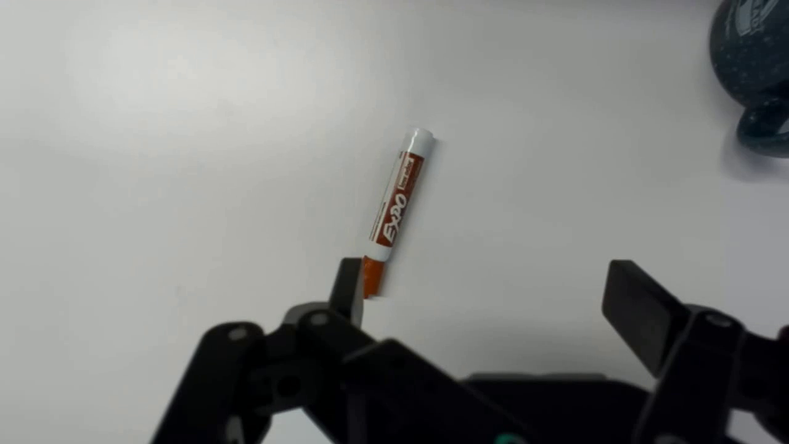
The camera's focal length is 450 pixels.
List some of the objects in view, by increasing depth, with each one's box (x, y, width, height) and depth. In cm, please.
- dark blue mug: [709, 0, 80, 157], 26.6 cm
- orange expo marker: [363, 128, 72, 170], 30.7 cm

